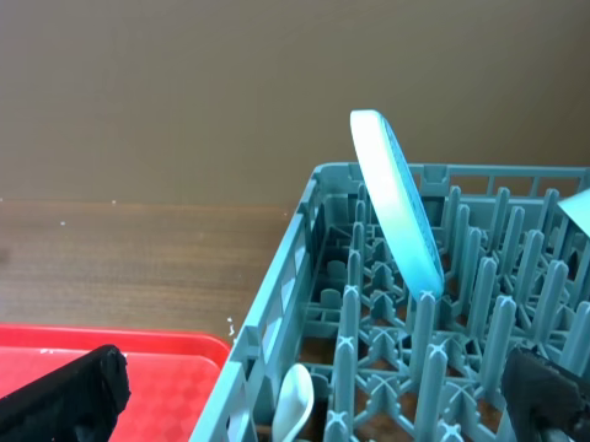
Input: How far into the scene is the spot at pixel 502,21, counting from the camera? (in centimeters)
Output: 47.7
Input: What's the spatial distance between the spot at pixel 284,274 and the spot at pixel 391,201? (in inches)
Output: 3.8
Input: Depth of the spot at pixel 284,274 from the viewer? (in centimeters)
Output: 30.2
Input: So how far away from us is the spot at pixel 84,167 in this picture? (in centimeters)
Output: 67.2
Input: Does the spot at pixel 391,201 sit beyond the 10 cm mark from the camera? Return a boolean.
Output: True
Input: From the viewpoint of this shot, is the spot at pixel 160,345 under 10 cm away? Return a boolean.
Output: False
